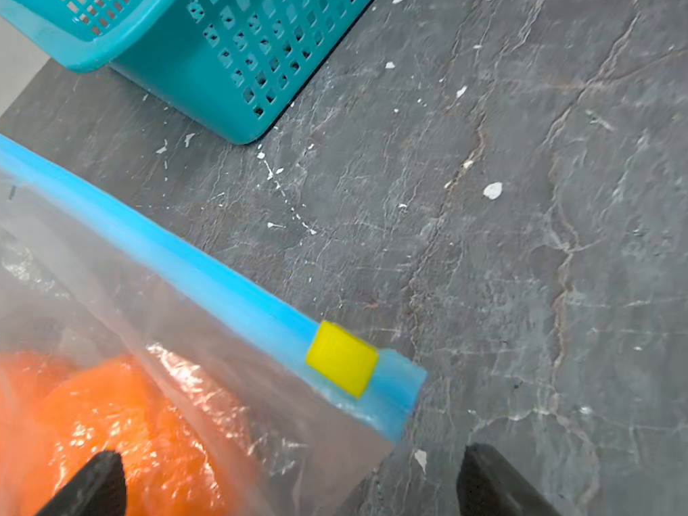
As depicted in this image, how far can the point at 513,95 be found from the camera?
207 millimetres

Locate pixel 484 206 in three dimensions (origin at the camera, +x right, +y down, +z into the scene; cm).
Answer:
(5.5, -2.0, 19.0)

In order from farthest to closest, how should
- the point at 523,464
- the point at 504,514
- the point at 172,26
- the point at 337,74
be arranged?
1. the point at 337,74
2. the point at 172,26
3. the point at 523,464
4. the point at 504,514

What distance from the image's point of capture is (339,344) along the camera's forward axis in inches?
3.78

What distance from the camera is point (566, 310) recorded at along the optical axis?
16.3 centimetres

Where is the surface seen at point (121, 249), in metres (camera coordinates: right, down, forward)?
(-0.067, -0.003, 0.129)

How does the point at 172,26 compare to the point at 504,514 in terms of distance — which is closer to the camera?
the point at 504,514

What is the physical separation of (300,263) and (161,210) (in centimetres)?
11.2

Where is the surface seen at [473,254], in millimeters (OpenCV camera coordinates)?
(49, -2, 183)

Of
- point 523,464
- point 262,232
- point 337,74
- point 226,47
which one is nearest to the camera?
point 523,464

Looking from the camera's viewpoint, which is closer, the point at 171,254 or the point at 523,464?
the point at 171,254

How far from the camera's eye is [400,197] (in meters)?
0.207

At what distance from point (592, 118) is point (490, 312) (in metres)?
0.085

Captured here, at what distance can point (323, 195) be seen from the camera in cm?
22.5

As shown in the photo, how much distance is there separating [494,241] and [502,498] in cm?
11.1

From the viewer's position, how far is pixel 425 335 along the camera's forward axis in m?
0.177

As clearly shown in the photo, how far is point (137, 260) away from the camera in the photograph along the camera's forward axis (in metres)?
0.126

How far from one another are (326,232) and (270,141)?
0.076 meters

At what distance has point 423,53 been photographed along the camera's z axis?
239mm

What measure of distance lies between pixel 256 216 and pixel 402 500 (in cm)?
13.9

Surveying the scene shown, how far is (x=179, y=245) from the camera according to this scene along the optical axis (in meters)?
0.125

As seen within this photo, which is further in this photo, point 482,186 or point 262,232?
point 262,232

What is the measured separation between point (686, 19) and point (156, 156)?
286 mm
